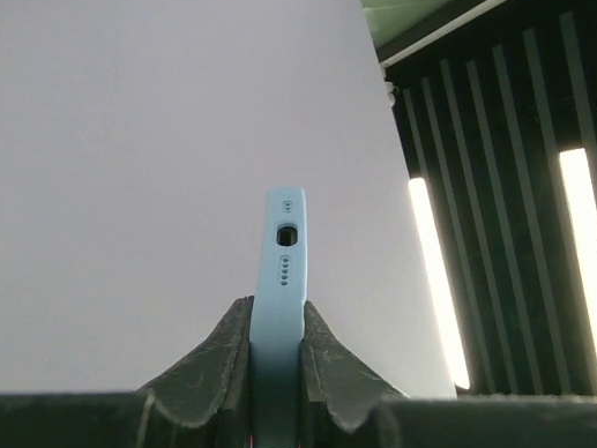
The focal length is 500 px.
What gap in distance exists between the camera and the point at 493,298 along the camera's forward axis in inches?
96.00

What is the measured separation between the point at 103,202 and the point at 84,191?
0.098 feet

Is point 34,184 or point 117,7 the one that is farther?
point 117,7

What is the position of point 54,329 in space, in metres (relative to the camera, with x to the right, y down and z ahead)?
(-0.346, 0.150, 0.684)

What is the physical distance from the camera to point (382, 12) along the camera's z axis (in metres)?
1.907

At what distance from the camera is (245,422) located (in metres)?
0.094

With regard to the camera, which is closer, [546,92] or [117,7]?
[117,7]

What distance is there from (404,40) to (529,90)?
56.0 centimetres

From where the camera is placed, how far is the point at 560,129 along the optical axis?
6.292 ft

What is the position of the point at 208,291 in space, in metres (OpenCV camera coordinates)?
(-0.142, 0.107, 0.772)

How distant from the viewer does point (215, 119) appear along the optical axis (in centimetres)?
78.9

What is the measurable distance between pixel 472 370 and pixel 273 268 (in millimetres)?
2911

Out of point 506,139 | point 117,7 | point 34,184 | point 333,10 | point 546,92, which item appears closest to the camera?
point 34,184

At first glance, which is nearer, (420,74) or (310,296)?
(310,296)

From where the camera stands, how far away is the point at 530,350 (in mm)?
2349

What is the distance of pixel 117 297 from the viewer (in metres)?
0.719

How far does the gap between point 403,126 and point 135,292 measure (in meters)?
2.234

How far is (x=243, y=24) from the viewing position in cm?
81.5

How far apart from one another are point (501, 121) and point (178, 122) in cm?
183.1

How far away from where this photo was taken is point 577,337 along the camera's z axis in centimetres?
215.9

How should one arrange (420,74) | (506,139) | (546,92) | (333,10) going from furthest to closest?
1. (420,74)
2. (506,139)
3. (546,92)
4. (333,10)

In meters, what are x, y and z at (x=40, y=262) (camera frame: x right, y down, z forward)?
(-0.362, 0.055, 0.682)

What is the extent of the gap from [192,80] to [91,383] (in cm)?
48.1
